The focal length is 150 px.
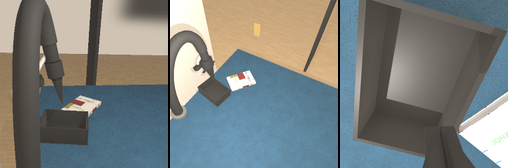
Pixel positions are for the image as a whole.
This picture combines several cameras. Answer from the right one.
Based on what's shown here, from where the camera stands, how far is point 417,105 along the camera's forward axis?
9.06 inches

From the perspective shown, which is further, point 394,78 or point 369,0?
point 394,78

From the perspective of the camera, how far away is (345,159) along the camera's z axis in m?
0.309

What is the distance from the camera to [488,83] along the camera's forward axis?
20.8 cm

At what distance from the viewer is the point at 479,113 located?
0.229m

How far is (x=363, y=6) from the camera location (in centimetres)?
11.6

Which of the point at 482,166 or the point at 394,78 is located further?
the point at 482,166

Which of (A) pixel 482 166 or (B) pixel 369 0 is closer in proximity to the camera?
(B) pixel 369 0

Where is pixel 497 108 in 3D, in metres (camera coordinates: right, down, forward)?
(0.103, 0.035, 0.206)

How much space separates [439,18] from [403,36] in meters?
0.078

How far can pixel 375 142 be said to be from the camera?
0.187 meters

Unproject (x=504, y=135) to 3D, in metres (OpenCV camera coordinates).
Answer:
(0.125, 0.080, 0.227)

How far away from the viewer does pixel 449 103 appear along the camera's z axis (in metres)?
0.209

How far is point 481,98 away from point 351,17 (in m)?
0.209

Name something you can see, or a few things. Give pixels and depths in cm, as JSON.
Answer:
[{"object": "bin", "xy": [416, 72], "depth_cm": 20.4}, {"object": "book", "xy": [505, 128], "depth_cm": 22.1}]

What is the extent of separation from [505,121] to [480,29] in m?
0.157

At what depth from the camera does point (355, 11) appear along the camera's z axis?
0.177m
